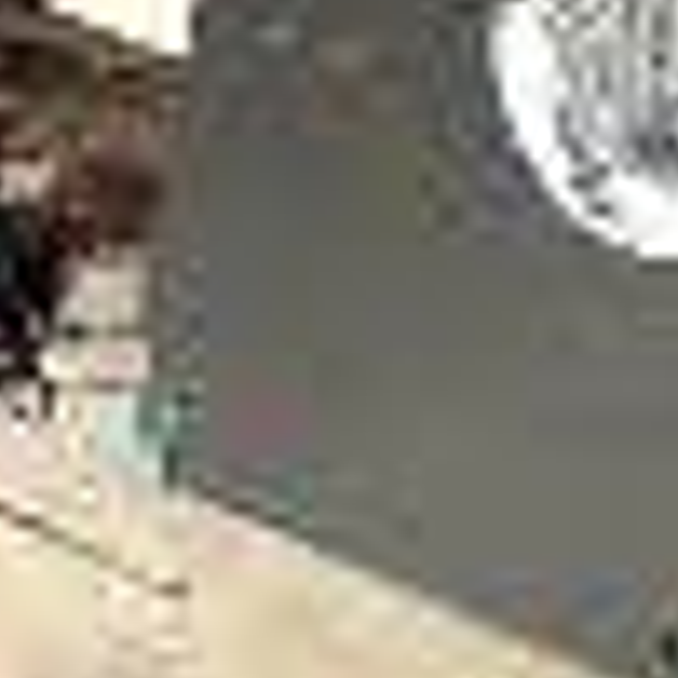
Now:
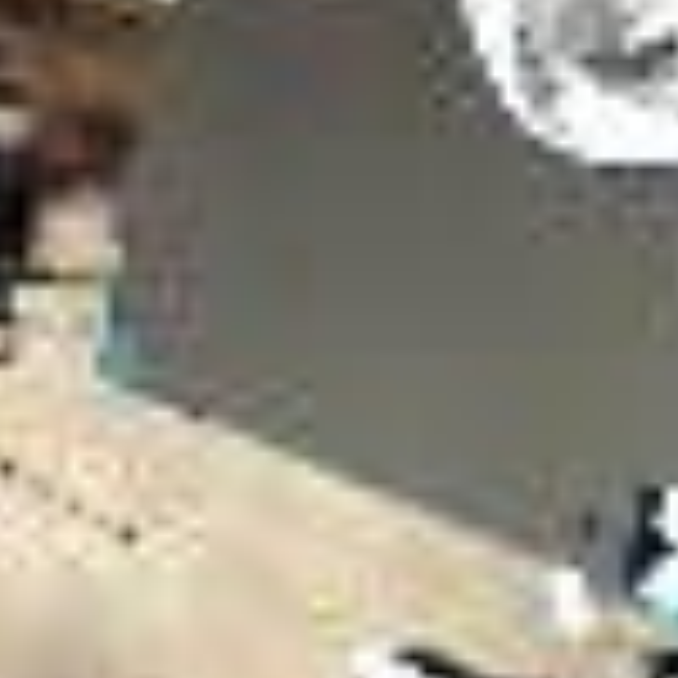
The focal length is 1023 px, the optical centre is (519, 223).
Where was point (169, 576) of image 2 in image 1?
[226, 637]
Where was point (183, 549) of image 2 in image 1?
[238, 610]
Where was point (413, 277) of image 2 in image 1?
[459, 374]
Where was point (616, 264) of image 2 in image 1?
out of view
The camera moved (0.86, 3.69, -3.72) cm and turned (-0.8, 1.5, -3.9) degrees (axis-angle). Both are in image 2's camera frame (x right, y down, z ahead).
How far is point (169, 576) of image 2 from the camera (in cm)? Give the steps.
Same point in image 1: (226, 637)
Lens distortion: too large to triangulate
Depth ≈ 217.3 cm
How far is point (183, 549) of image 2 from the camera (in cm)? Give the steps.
Same point in image 1: (238, 610)
Lens distortion: too large to triangulate
Depth ≈ 215.5 cm
